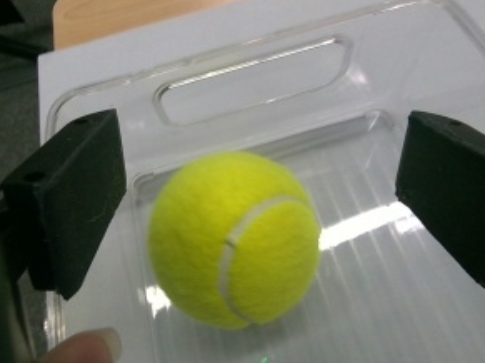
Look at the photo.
Grasp planning: width of the tennis ball seen at (x=234, y=230)?
Answer: 58 mm.
Compare the tray seen at (x=304, y=95) with the tennis ball seen at (x=234, y=230): which one is closer to the camera?
Answer: The tennis ball.
